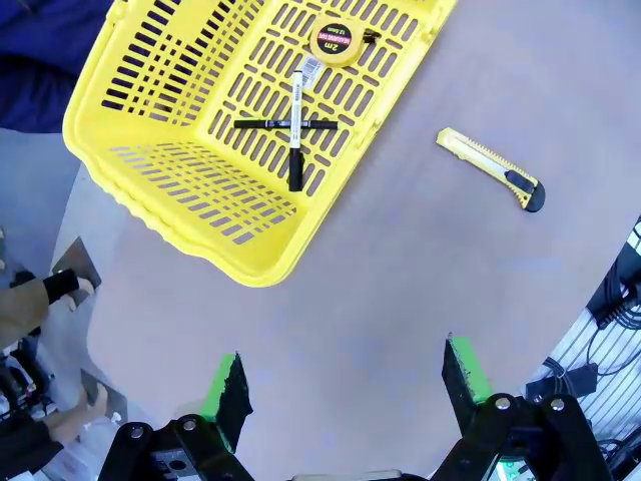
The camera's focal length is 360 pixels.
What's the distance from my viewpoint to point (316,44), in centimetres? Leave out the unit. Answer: 36.4
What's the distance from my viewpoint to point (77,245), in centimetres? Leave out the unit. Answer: 161.5
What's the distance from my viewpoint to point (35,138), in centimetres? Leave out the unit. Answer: 162.5
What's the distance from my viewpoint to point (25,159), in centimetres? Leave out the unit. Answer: 166.2
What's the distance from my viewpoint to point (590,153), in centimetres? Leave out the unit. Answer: 34.2
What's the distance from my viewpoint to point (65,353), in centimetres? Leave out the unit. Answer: 178.6
